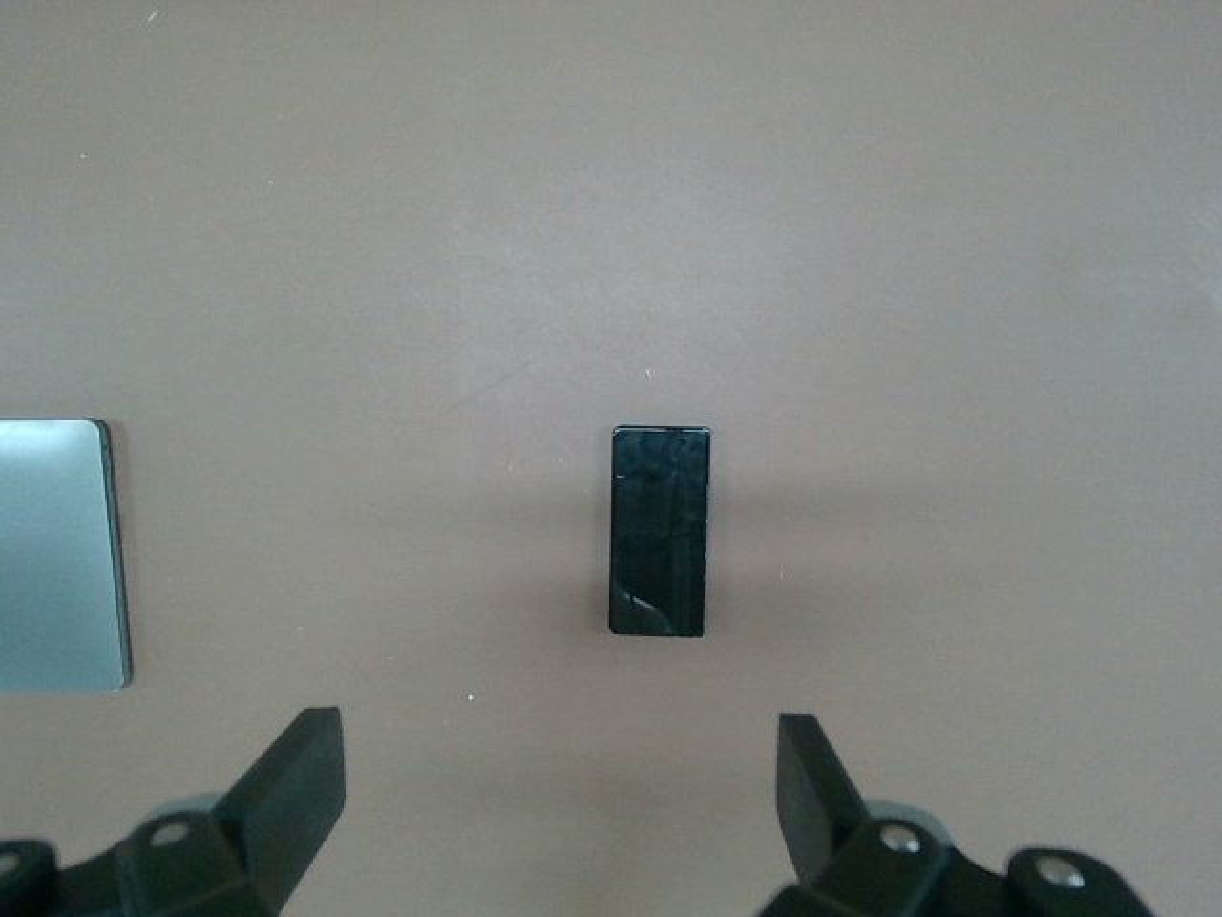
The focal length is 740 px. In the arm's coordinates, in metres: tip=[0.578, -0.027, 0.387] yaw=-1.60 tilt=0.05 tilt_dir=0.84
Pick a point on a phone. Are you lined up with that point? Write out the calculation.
Phone: at (659, 463)
Where the gripper would land: (615, 498)
Gap right in the picture ≈ 0.032 m
Gap up in the picture ≈ 0.026 m
Picture right, in the arm's axes = (cos(yaw), sin(yaw)) = (cos(-1.60), sin(-1.60)) = (-0.029, -1.000)
Picture up, in the arm's axes = (-sin(yaw), cos(yaw)) = (1.000, -0.029)
Move = gap right · picture right + gap up · picture up = 0.032 · (-0.029, -1.000) + 0.026 · (1.000, -0.029) = (0.025, -0.033) m
Target = tip + move = (0.578, -0.027) + (0.025, -0.033) = (0.603, -0.060) m
Distance to move = √(0.025² + (-0.033)²) = 0.041 m
Lined up (within 0.02 m)? 0.041 ≥ 0.02, so no
